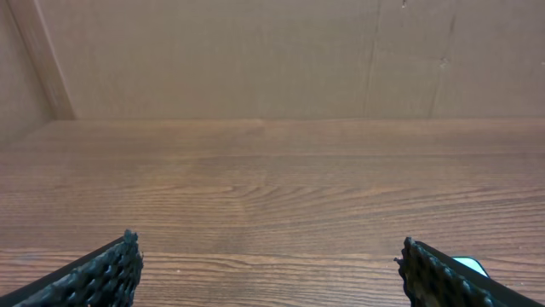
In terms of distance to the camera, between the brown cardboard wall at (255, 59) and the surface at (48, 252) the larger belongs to the brown cardboard wall at (255, 59).
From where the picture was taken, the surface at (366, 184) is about 0.405 metres away.
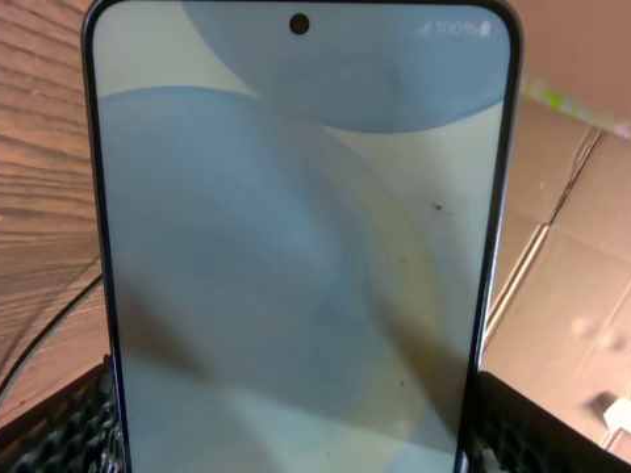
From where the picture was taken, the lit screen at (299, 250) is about 0.081 metres away.
